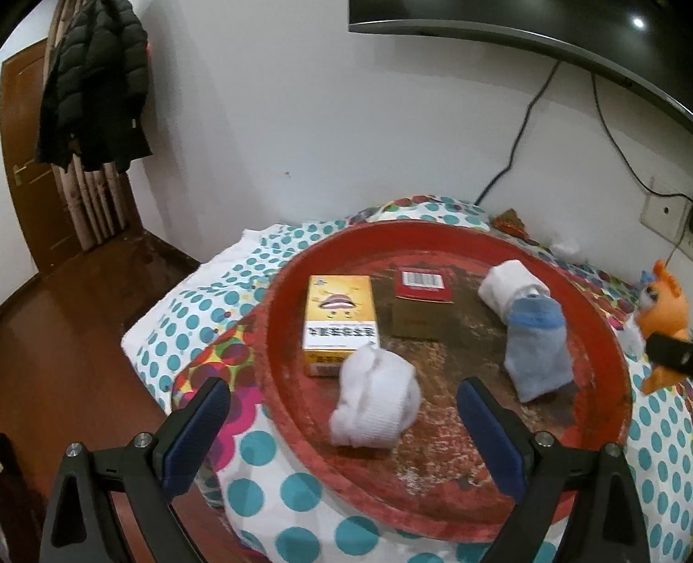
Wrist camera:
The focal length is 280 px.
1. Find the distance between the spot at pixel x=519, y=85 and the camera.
29.5 cm, roughly.
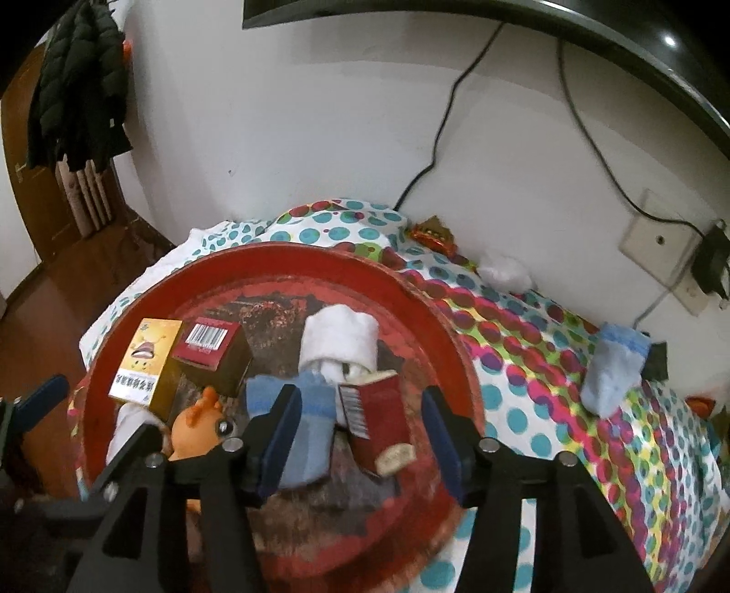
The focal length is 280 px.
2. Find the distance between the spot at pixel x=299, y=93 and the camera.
33.3 cm, roughly.
